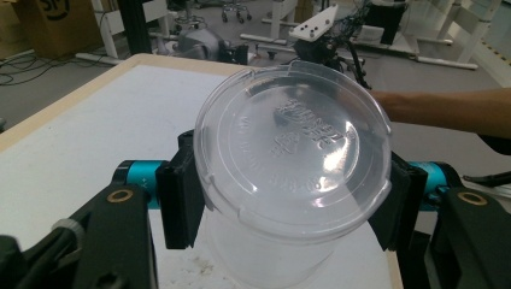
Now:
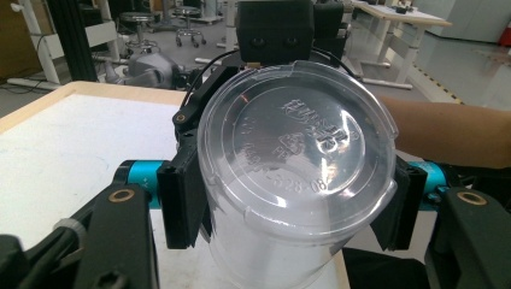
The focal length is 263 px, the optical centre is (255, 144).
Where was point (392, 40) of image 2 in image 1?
[458, 13]
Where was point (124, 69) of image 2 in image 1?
[174, 44]
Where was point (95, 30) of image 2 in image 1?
[151, 7]
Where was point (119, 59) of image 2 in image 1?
[169, 35]
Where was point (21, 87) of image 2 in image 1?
[86, 61]
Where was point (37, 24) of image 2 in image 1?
[100, 2]
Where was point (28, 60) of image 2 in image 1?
[92, 36]
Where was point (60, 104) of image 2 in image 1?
[130, 73]
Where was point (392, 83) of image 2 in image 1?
[452, 63]
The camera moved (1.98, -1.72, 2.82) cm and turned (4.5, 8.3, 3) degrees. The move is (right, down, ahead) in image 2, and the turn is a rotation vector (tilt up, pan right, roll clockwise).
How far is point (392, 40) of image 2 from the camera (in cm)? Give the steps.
Same point in image 1: (458, 13)
Lens distortion: small
With the camera's turn undone = (458, 13) rotated by (-4.5, -8.3, -3) degrees = (392, 40)
Disparity in x = 392 − 392 = 0 px, too small to triangulate
Depth ≈ 346.3 cm
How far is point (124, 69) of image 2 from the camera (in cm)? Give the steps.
Same point in image 1: (174, 44)
Lens distortion: small
With the camera's turn undone = (174, 44) rotated by (-4.5, -8.3, -3) degrees = (128, 67)
Disparity in x = 128 − 124 = 4 px, too small to triangulate
Depth ≈ 219.3 cm
